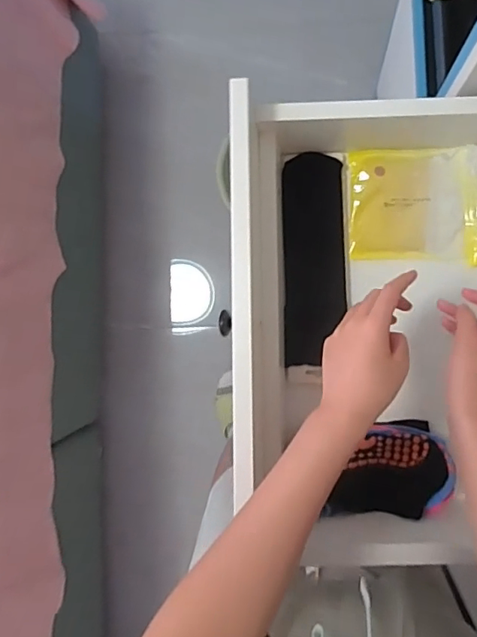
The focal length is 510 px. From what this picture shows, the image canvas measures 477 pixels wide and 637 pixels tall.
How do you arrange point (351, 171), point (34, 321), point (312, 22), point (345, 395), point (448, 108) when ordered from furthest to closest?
point (312, 22)
point (34, 321)
point (351, 171)
point (448, 108)
point (345, 395)

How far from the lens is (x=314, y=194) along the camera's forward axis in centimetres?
60.7

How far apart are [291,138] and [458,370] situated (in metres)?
0.339

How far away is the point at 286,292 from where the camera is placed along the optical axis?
61.6 centimetres

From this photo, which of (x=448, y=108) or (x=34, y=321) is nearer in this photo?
(x=448, y=108)

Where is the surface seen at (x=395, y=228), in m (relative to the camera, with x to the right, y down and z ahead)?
(0.193, -0.111, 0.589)

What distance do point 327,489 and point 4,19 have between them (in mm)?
941

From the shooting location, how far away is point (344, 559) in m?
0.530

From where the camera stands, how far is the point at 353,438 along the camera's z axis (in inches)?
15.95

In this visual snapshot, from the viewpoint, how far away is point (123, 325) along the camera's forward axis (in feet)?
4.455

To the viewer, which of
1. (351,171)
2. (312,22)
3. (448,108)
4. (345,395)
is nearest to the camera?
(345,395)

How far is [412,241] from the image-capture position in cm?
58.7

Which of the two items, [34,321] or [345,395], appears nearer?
[345,395]

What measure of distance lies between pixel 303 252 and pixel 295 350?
118 millimetres

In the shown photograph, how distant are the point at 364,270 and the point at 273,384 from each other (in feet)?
0.599

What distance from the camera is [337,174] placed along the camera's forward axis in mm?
602

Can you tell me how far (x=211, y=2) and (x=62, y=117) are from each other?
1.006 metres

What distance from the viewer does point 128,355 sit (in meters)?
1.371

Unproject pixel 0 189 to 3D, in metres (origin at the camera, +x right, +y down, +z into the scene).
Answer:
(-0.407, -0.232, 0.938)

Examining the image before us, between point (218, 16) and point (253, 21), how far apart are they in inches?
5.06

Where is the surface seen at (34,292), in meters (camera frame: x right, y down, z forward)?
(-0.379, -0.057, 1.042)

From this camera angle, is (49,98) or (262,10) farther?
(262,10)

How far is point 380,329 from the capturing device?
419 millimetres
